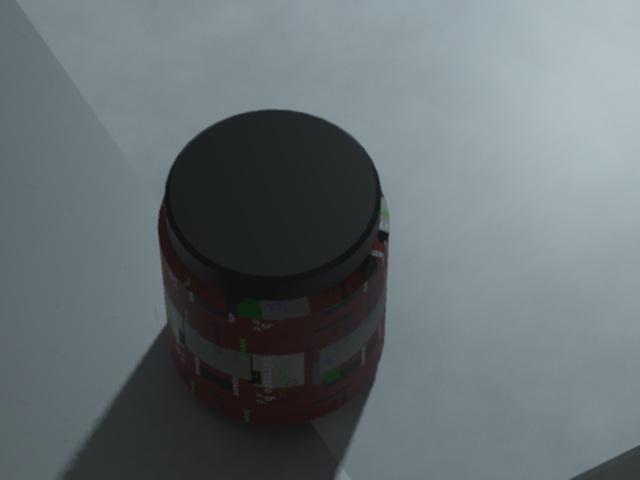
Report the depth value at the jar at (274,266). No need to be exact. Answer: It's roughly 0.80 m from the lens.
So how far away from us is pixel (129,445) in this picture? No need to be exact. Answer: Roughly 0.88 m from the viewpoint.
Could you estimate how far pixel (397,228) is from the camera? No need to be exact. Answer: 0.94 m, roughly.
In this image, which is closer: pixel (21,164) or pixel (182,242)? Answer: Pixel (182,242), by the look of it.
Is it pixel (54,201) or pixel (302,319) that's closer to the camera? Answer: Going with pixel (302,319).
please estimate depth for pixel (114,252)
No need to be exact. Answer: 0.93 m.
